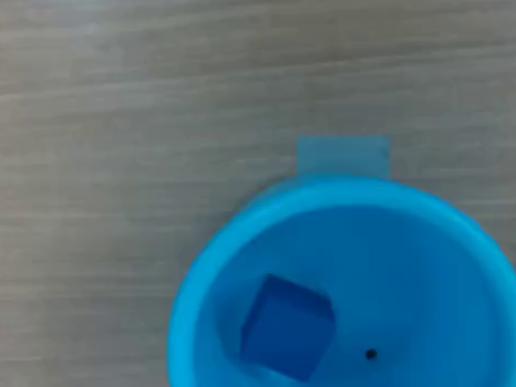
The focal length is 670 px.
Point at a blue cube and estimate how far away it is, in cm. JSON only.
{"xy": [287, 328], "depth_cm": 22.7}
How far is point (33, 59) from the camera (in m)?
0.240
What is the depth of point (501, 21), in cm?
23.6
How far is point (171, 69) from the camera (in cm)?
24.1
